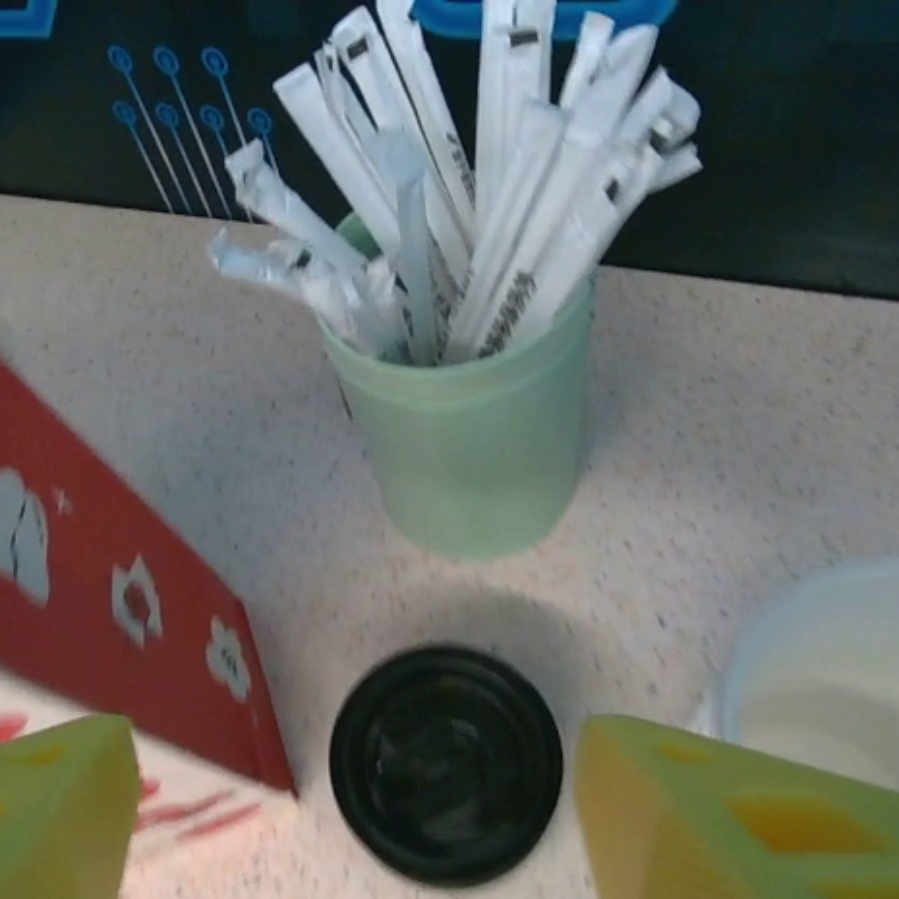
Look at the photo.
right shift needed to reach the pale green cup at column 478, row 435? yes
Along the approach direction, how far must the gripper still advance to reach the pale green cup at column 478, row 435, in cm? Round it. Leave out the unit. 20
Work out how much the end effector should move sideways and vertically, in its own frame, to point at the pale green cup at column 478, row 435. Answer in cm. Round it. right by 5, down by 5
